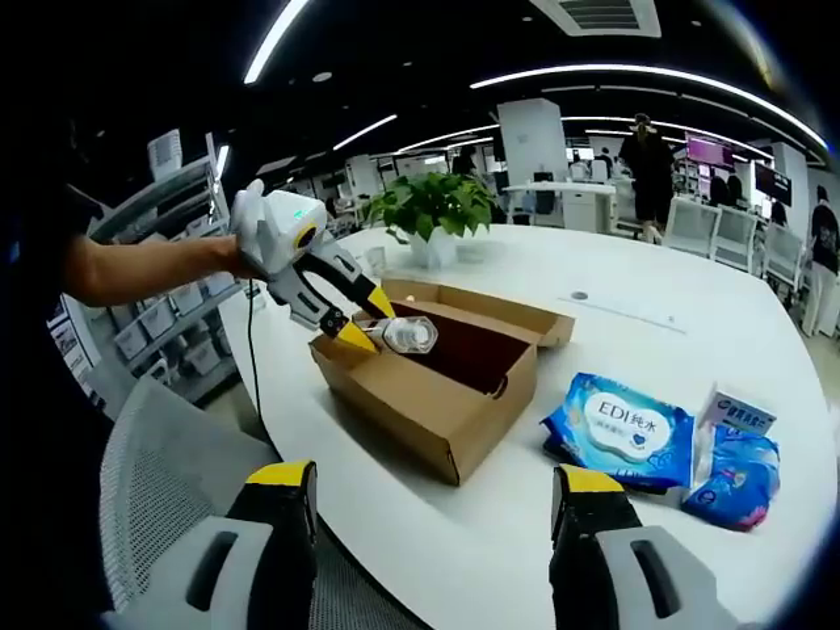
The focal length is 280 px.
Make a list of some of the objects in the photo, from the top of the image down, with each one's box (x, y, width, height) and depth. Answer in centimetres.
white office chair: [591, 159, 18, 23]; 387.2 cm
green potted plant: [362, 172, 130, 96]; 68.5 cm
white office chair: [612, 178, 31, 62]; 229.7 cm
white desk: [505, 181, 111, 53]; 248.9 cm
white small box: [203, 272, 32, 23]; 171.9 cm
brown cardboard box: [311, 280, 263, 204]; 36.0 cm
white small box: [185, 339, 35, 36]; 181.3 cm
blue wet wipes pack: [543, 373, 151, 115]; 24.2 cm

